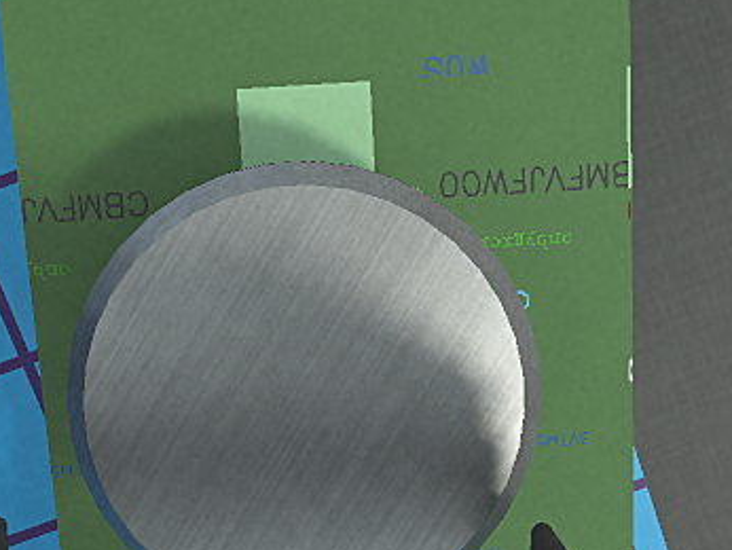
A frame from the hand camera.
Find the depth of the can located at <303, 381>.
A. 0.10 m
B. 0.15 m
B.
Tell me the distance from the viewpoint to the book located at <341, 51>.
A. 0.12 m
B. 0.18 m
B.
Figure out whether the point at <390, 506> or the point at <297, 104> is nearer the camera.
A. the point at <390, 506>
B. the point at <297, 104>
A.
Compute the depth of the point at <718, 273> in camera coordinates.
A. 0.23 m
B. 0.10 m
A.
Is the point at <28, 468> nearer than 0.1 m to the camera or not?
A. No
B. Yes
A.
